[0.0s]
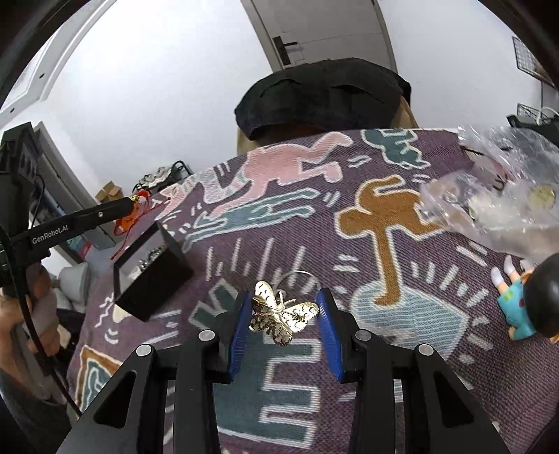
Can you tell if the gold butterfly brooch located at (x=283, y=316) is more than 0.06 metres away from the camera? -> yes
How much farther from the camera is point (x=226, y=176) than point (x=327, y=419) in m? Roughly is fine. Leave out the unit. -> 0.30
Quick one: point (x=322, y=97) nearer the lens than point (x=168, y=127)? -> yes
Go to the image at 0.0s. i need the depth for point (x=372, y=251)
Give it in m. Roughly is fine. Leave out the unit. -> 0.21
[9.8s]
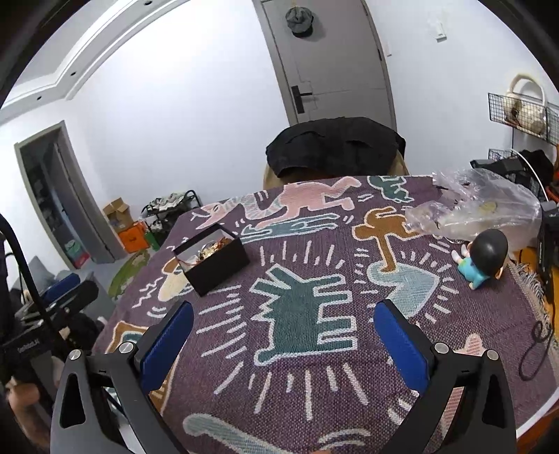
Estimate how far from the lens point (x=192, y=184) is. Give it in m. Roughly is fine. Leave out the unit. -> 1.90
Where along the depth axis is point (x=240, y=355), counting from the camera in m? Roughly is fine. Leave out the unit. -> 0.24
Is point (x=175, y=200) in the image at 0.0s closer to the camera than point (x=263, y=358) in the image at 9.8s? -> no
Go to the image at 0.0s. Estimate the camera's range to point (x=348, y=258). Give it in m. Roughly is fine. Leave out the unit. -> 0.22
